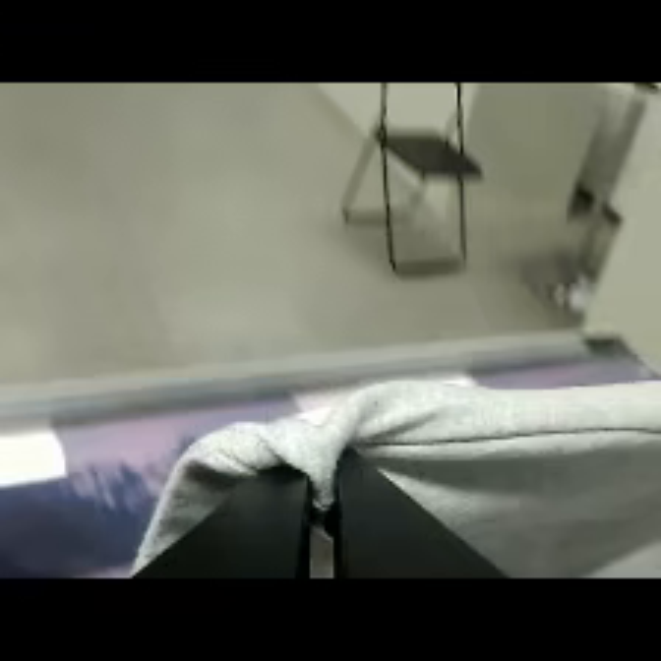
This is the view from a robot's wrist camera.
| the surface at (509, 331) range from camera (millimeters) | 1337 |
